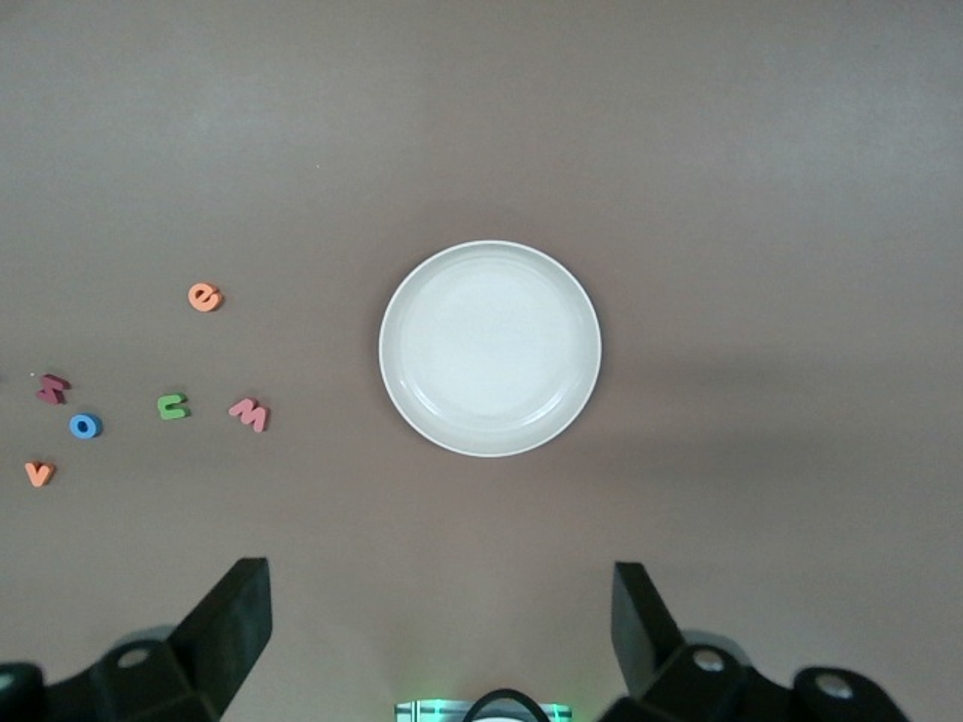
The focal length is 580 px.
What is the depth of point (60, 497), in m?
0.587
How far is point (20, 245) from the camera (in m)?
0.525
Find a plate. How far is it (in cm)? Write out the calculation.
Position in the image: (489, 346)
Edges: (379, 348), (601, 348)
Span in the image = 601 - 379 = 222 px
Physical span ≈ 19.9 cm
Distance = focal length × physical span / span in the image = 580 × 19.9 / 222 = 52.0 cm
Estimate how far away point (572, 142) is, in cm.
50.3
